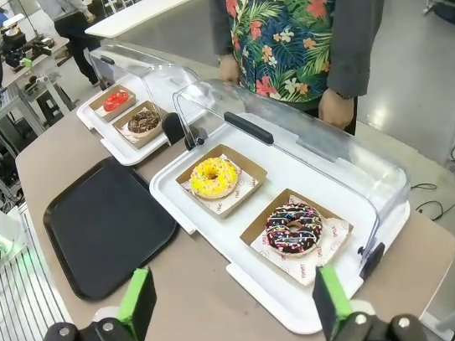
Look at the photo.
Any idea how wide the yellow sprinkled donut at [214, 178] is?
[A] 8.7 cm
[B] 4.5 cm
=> A
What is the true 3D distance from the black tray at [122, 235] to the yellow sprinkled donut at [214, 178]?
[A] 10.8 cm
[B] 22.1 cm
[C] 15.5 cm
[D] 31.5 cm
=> B
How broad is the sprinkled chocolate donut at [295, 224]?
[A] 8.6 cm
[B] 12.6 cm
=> A
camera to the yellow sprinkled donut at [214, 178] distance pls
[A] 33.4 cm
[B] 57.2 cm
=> B
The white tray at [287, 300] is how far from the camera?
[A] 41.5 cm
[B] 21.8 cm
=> A
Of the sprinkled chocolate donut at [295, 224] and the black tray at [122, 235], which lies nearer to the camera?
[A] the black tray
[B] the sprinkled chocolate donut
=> B
